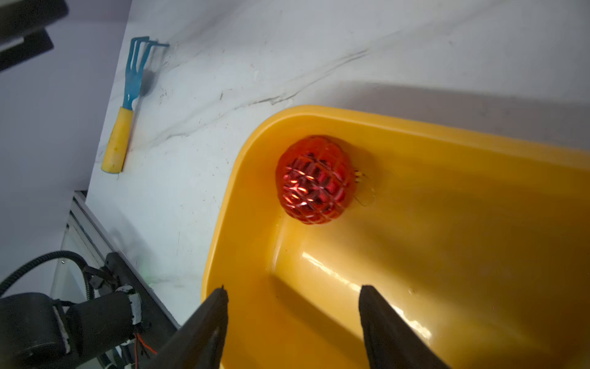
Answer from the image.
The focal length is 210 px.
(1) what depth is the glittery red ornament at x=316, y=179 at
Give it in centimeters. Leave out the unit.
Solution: 13.3
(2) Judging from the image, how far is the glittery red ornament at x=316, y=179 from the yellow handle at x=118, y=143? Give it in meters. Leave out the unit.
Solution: 0.350
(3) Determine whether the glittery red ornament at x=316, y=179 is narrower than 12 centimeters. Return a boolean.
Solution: True
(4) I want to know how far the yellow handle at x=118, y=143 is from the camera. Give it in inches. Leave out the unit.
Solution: 12.8
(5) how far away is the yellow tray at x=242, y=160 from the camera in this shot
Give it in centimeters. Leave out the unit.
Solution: 13.5
